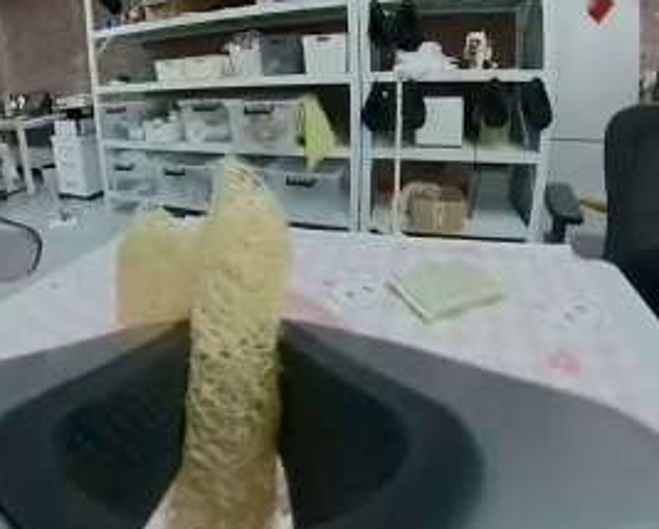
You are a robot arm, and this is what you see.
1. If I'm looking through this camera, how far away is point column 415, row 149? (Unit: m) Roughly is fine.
approx. 1.95 m
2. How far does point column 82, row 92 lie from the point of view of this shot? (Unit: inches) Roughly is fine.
approx. 109 in
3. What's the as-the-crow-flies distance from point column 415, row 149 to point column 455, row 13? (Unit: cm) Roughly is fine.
approx. 98 cm
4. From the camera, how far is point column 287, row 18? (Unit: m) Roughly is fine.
approx. 1.96 m
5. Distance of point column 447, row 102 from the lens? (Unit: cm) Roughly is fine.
approx. 182 cm
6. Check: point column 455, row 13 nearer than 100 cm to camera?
no
